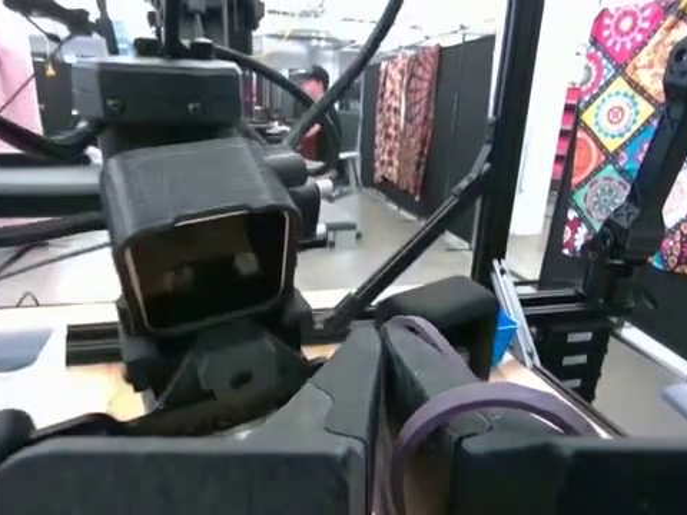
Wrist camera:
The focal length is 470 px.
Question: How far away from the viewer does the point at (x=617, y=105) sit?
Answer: The point at (x=617, y=105) sits about 242.0 cm away.

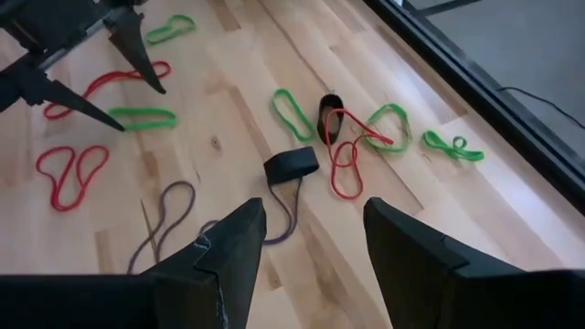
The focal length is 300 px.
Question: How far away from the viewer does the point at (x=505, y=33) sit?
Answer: The point at (x=505, y=33) sits about 165.6 cm away.

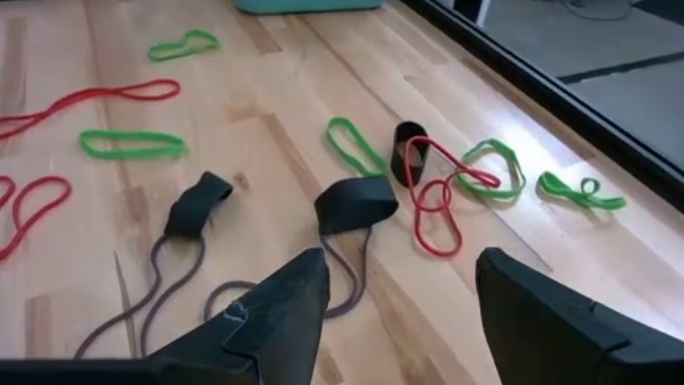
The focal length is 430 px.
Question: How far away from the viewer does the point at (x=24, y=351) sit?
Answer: The point at (x=24, y=351) sits about 21.1 cm away.

